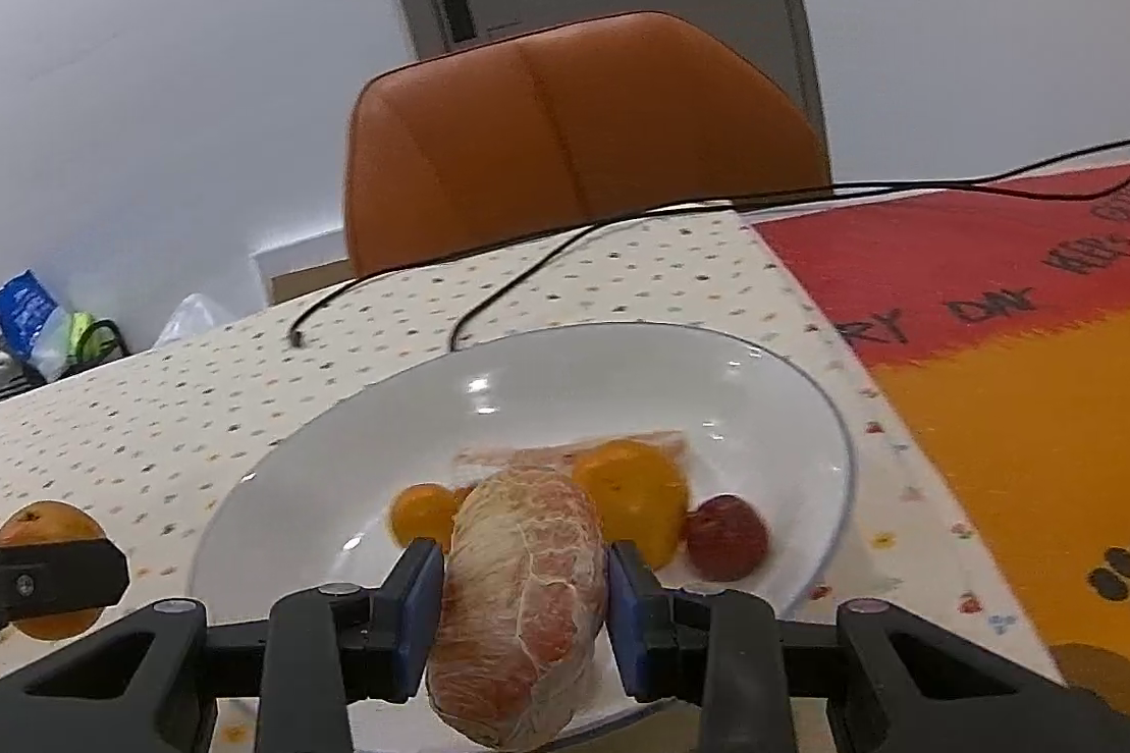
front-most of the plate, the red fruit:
red fruit
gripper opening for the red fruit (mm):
24
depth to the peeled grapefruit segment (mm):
118
